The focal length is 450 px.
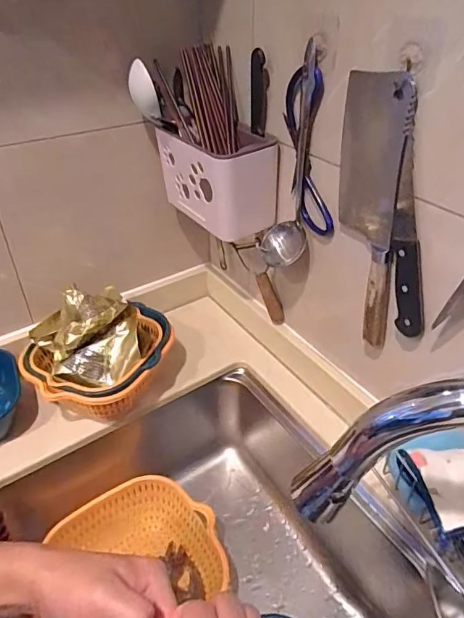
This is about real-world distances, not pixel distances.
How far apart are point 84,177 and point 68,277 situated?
0.705 feet

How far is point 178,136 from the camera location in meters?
0.615

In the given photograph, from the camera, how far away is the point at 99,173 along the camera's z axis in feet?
2.240

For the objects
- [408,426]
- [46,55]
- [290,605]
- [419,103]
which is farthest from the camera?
[290,605]

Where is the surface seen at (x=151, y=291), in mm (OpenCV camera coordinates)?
(-153, -36, 866)

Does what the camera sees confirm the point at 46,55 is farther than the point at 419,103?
Yes

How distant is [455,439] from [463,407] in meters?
0.276

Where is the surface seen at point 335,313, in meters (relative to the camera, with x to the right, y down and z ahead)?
(0.194, 0.007, 0.839)

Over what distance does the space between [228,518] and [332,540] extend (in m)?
0.170

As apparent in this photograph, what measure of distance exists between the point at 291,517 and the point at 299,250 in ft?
1.464

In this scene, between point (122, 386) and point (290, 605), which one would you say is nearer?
point (122, 386)

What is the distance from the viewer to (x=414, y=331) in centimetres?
49.9

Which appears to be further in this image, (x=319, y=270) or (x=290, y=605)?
(x=319, y=270)

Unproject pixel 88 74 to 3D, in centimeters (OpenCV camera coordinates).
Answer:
(-20.5, -33.8, 62.9)

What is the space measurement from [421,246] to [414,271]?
28mm

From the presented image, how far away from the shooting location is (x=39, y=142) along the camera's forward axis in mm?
612

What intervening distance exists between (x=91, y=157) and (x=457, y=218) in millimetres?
505

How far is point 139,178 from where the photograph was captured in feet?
2.343

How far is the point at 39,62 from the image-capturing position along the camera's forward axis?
1.938 ft

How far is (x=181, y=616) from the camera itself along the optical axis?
11.40 inches

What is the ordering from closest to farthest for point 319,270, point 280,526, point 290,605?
point 290,605 → point 280,526 → point 319,270

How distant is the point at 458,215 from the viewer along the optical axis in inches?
16.88

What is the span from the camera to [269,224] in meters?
0.632
